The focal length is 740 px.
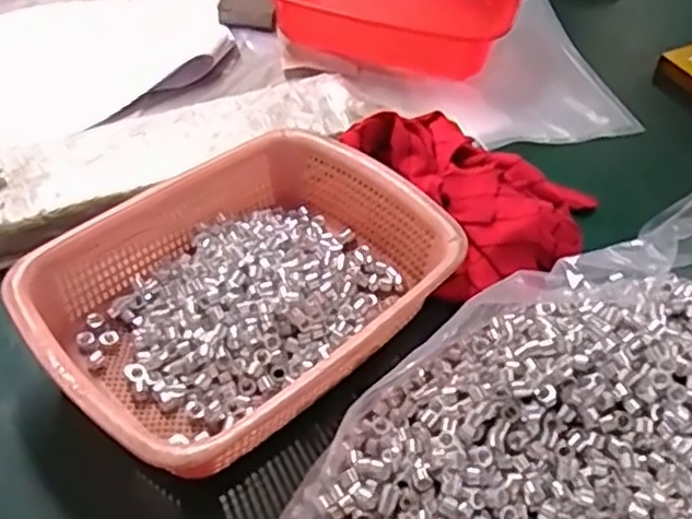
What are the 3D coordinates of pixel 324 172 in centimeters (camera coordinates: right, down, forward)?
(-1.9, -7.7, 64.9)

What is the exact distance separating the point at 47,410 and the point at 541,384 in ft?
1.109

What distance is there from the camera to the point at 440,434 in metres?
0.479

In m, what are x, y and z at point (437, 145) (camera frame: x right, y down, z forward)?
(0.086, -0.107, 0.690)

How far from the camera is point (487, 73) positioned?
833 mm

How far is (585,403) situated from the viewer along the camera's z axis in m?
0.482

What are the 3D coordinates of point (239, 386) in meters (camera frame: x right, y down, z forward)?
(-0.073, 0.088, 0.513)

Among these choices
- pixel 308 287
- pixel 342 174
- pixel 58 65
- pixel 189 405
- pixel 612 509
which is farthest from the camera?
pixel 58 65

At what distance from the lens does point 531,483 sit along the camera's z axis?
0.459 m

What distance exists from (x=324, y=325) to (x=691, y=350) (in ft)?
0.830

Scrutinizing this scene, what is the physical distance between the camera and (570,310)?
0.538m

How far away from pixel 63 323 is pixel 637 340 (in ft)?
1.330

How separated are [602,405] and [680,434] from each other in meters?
0.047

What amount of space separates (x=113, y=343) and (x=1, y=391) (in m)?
0.081

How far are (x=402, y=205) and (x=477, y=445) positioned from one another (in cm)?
21.0

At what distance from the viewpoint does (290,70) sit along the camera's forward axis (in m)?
0.828

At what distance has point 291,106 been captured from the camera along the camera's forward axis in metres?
0.736

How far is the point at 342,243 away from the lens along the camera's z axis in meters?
0.629

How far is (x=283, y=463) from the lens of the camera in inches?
20.15

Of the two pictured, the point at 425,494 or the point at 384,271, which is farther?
the point at 384,271

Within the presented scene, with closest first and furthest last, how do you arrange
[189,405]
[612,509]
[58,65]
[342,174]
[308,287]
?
[612,509], [189,405], [308,287], [342,174], [58,65]

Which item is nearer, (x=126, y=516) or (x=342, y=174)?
(x=126, y=516)

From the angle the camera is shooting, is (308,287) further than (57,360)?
Yes
